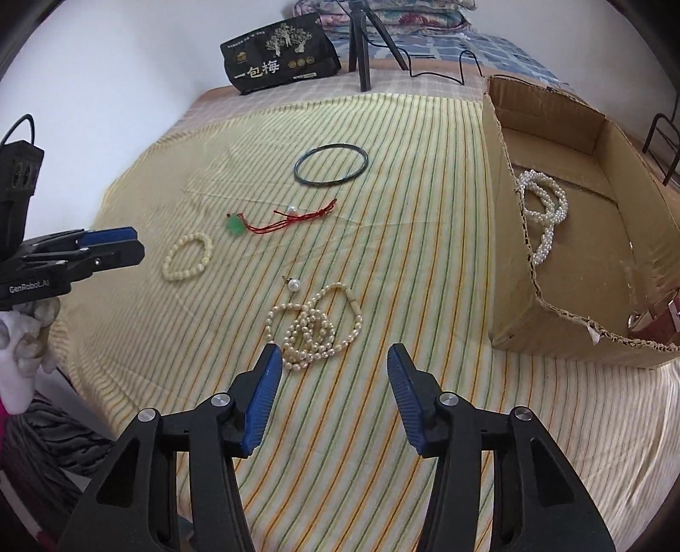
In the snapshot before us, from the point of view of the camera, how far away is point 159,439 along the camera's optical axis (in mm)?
51

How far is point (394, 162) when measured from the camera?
8.27 inches

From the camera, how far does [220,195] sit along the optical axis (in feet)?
0.813

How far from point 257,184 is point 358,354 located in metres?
0.190

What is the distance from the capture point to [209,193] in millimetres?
255

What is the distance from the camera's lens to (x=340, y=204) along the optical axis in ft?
0.649

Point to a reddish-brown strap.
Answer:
(657, 321)

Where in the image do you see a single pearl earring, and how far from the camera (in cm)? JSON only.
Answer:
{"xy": [293, 285], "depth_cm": 17.0}

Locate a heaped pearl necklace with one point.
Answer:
(317, 327)

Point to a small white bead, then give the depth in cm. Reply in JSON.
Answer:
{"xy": [291, 209], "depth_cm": 20.1}

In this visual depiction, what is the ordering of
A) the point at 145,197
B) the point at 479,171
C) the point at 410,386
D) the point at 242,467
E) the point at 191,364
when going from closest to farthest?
1. the point at 410,386
2. the point at 242,467
3. the point at 191,364
4. the point at 479,171
5. the point at 145,197

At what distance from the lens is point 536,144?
0.184 m

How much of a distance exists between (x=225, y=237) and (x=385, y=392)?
0.583 ft

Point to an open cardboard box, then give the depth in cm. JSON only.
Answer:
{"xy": [506, 255], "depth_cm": 11.7}

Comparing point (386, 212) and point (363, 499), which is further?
point (386, 212)

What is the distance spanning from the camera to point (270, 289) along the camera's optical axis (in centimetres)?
17.7

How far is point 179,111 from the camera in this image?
48.1 cm

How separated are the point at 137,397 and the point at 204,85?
77.9 cm

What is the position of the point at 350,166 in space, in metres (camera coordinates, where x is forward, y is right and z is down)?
(0.221, 0.014, -0.106)

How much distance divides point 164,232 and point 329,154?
0.655 feet

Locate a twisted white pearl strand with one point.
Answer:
(549, 214)

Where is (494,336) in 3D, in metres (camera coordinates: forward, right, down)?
(0.125, 0.089, 0.030)
